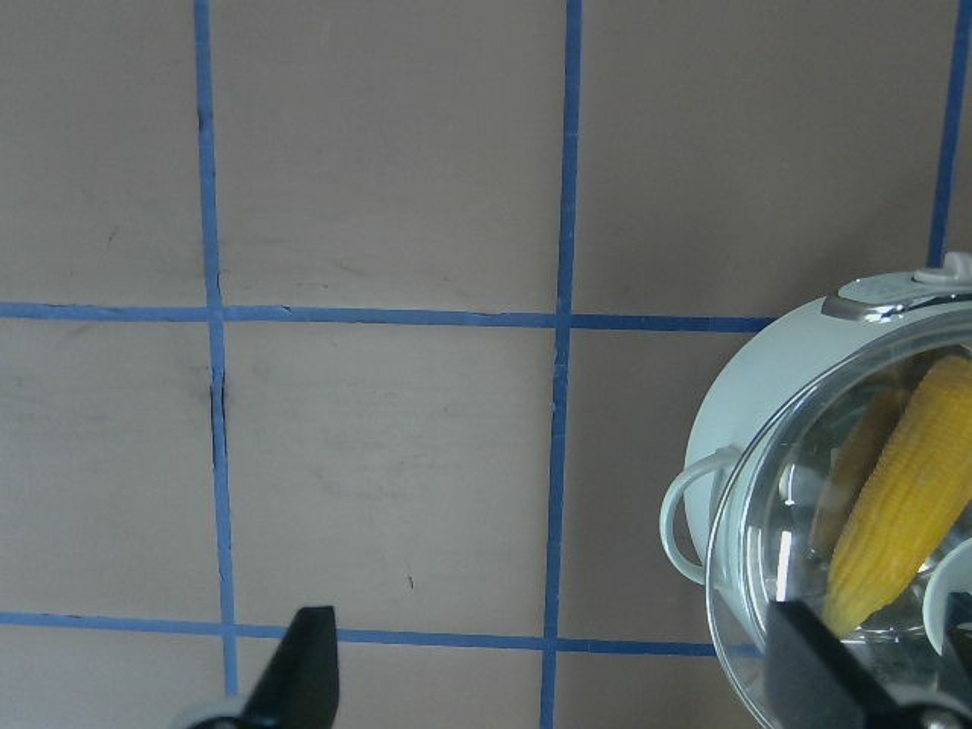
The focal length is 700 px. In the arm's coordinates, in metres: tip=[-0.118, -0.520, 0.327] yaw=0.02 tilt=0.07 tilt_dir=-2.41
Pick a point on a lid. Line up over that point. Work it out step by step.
Lid: at (839, 539)
Spot straight below the gripper: (534, 378)
Error right in the image: about 0.183 m
Error up in the image: about -0.088 m
Image right, in the arm's axes = (cos(yaw), sin(yaw)) = (cos(0.02), sin(0.02)) = (1.000, 0.020)
Image up, in the arm's axes = (-sin(yaw), cos(yaw)) = (-0.020, 1.000)
Move = error right * image right + error up * image up = 0.183 * (1.000, 0.020) + (-0.088) * (-0.020, 1.000) = (0.185, -0.084) m
Target = tip + move = (-0.118, -0.520) + (0.185, -0.084) = (0.067, -0.604) m
Distance to move = sqrt(0.185^2 + (-0.084)^2) = 0.203 m
Lined up before moving (within 0.02 m)? 0.203 >= 0.02, so no
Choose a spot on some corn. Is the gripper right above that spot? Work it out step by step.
Corn: at (858, 454)
Spot straight below the gripper: (534, 378)
Error right in the image: about 0.203 m
Error up in the image: about -0.042 m
Image right, in the arm's axes = (cos(yaw), sin(yaw)) = (cos(0.02), sin(0.02)) = (1.000, 0.020)
Image up, in the arm's axes = (-sin(yaw), cos(yaw)) = (-0.020, 1.000)
Move = error right * image right + error up * image up = 0.203 * (1.000, 0.020) + (-0.042) * (-0.020, 1.000) = (0.204, -0.038) m
Target = tip + move = (-0.118, -0.520) + (0.204, -0.038) = (0.086, -0.558) m
Distance to move = sqrt(0.204^2 + (-0.038)^2) = 0.208 m
Lined up (within 0.02 m)? 0.208 >= 0.02, so no
